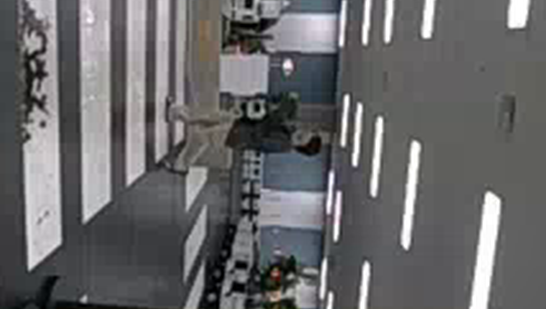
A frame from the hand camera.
(1) which is deeper the spot at [304, 226] or the spot at [42, 37]
Tell me briefly.
Solution: It's the spot at [304, 226].
(2) Of the two, the spot at [307, 300] and the spot at [386, 305], which one is farther back? Tell me briefly.
Solution: the spot at [307, 300]
(3) How far back from the lens is the spot at [98, 162]? Tell me briefly.
Solution: About 343 cm from the camera.
(4) Judging from the image, how far is the spot at [42, 37] from the spot at [294, 167]? Tell me briefly.
Solution: Roughly 1190 cm in a straight line.
(5) Length of the straight line joining the spot at [386, 305] and the spot at [98, 162]? Tell me briefly.
Solution: Around 520 cm, point to point.
(6) Say the depth of the spot at [294, 167]. Tell me briefly.
Solution: 1427 cm from the camera.
(7) Check whether the distance from the camera to the spot at [327, 88] is below 2900 cm.
Solution: Yes.
